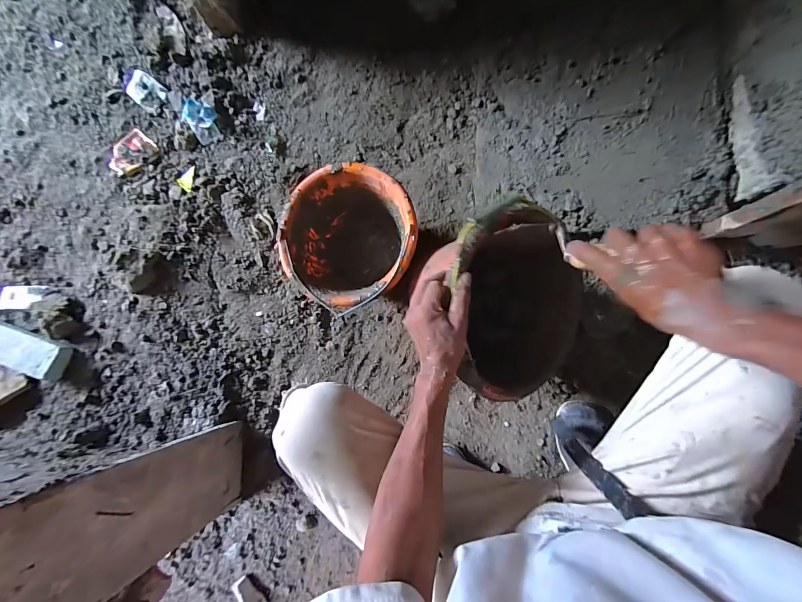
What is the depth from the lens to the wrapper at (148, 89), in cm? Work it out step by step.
Opposite edges: (128, 76), (164, 105)
Real size across the line of sight ≈ 11.4 cm
Size in pixels = √((164 - 128)² + (105 - 76)²) = 46 px
Focal length ≈ 360 px
Depth = focal length × real size / size in pixels = 360 × 11.4 / 46 = 89.2 cm
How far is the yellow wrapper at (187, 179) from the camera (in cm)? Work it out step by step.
Opposite edges: (190, 167), (190, 192)
Real size across the line of sight ≈ 6.1 cm
Size in pixels = 192 - 167 = 25 px
Depth = focal length × real size / size in pixels = 360 × 6.1 / 25 = 87.8 cm
